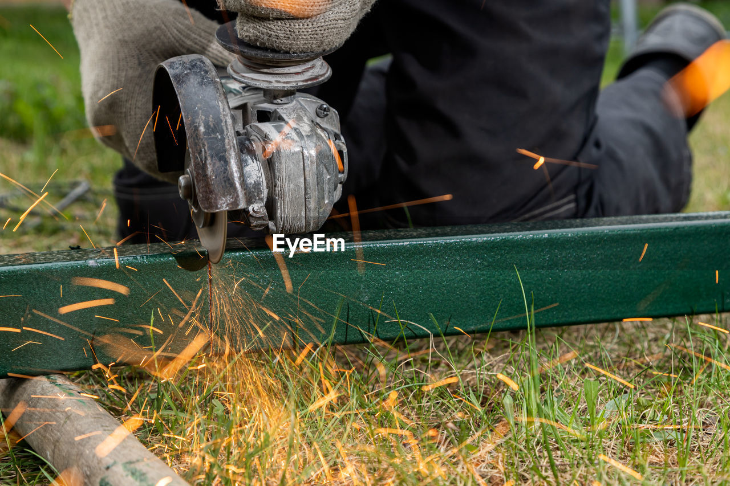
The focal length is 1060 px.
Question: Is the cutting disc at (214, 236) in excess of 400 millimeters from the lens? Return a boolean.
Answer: True

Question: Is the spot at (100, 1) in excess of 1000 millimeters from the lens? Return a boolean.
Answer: False

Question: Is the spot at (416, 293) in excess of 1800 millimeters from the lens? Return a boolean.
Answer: False

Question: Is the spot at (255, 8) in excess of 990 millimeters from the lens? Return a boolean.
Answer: False

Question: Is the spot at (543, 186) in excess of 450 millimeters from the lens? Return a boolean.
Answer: True

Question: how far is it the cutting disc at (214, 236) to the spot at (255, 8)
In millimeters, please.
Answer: 149 millimeters

